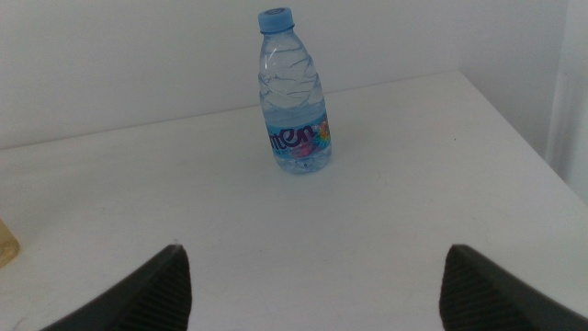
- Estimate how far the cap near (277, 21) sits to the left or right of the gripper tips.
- Left by 1 inch
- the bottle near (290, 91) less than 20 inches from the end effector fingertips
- Yes
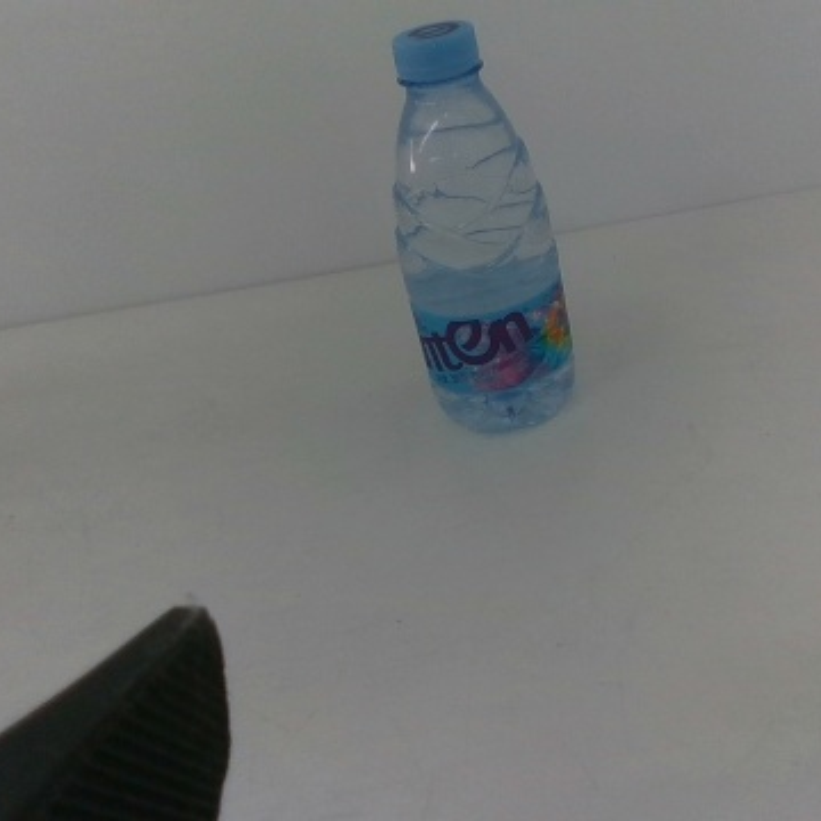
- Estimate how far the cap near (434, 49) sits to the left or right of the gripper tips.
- Left by 1 inch
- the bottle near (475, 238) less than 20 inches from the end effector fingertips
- Yes
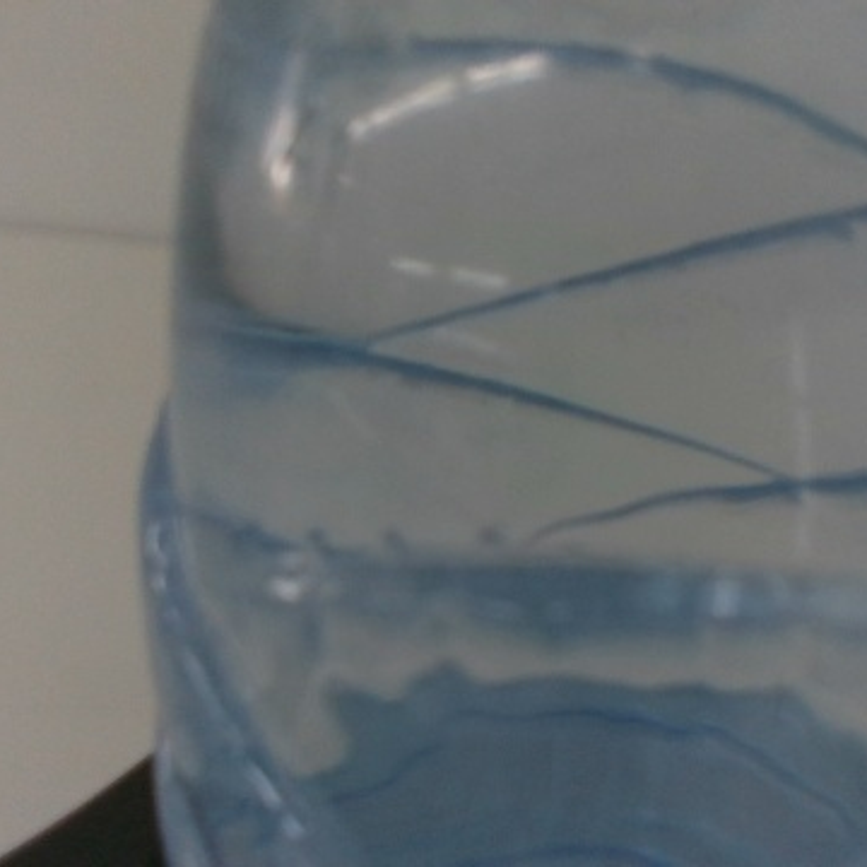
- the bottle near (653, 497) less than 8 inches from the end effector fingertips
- Yes
